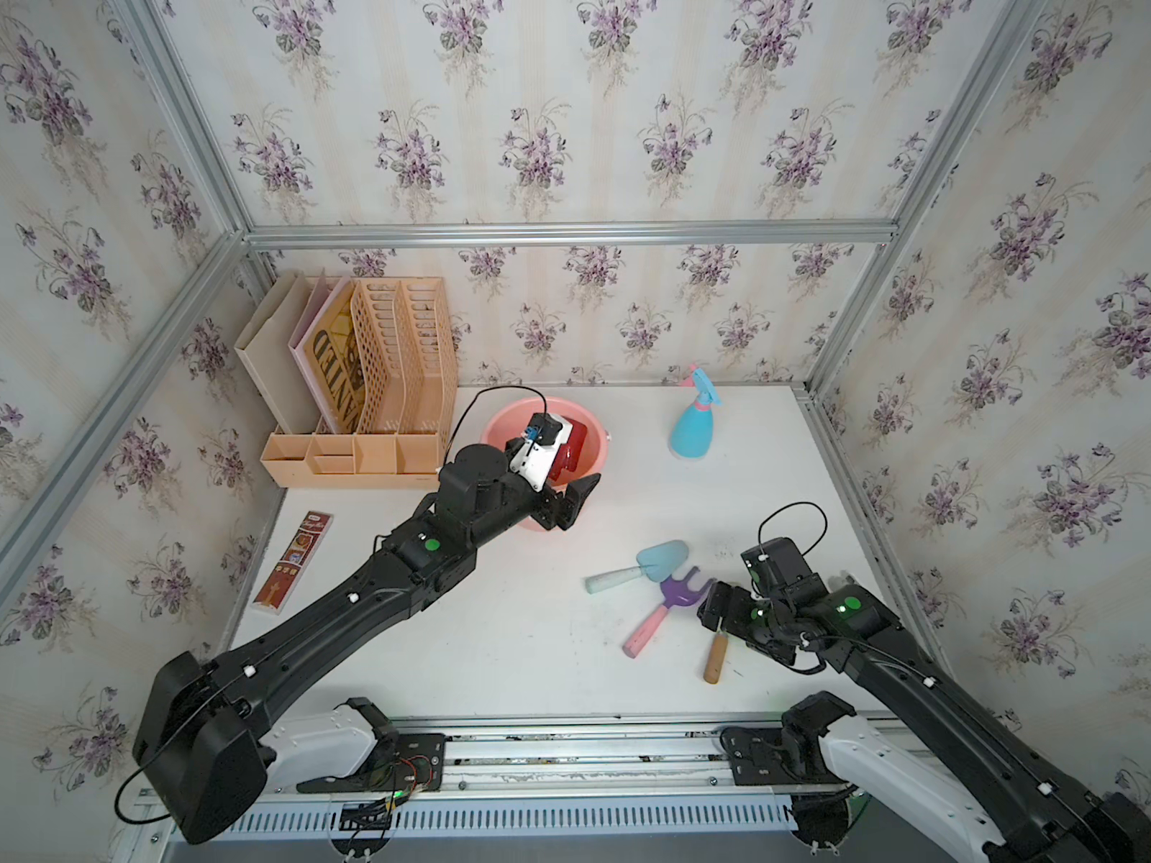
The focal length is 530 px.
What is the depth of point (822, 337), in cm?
118.4
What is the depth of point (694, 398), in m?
1.010
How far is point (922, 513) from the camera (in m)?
0.962
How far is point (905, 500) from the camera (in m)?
1.009
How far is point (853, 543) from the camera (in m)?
0.986
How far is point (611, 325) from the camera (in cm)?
116.3
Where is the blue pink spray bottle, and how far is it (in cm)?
(692, 438), 110.0 cm
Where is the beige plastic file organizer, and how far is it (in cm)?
(410, 318), 110.6 cm
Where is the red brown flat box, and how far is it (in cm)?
(306, 539), 95.8 cm
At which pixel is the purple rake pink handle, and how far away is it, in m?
(673, 592), 0.910 m
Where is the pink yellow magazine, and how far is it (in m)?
(326, 344), 0.944 m
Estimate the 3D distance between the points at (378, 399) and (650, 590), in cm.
69.6
